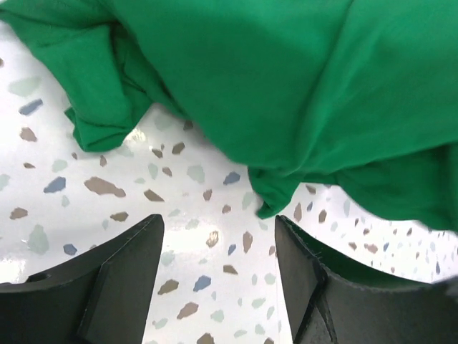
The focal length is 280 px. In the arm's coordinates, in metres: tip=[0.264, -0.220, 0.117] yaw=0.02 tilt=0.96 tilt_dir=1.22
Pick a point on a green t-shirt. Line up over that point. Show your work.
Green t-shirt: pixel (286, 71)
Going straight down, the gripper lands at: (164, 205)
Offset right in the image: about 0.030 m
Offset up in the image: about 0.079 m
Image right, in the arm's axes = (cos(yaw), sin(yaw)) = (cos(0.02), sin(0.02)) = (1.000, 0.020)
Image up, in the arm's axes = (-sin(yaw), cos(yaw)) = (-0.020, 1.000)
Move = offset right * image right + offset up * image up = 0.030 * (1.000, 0.020) + 0.079 * (-0.020, 1.000) = (0.028, 0.080) m
Target = tip + move = (0.264, -0.220) + (0.028, 0.080) = (0.292, -0.140) m
Distance to move = sqrt(0.028^2 + 0.080^2) = 0.085 m
Already lined up (within 0.02 m)? 0.085 >= 0.02, so no
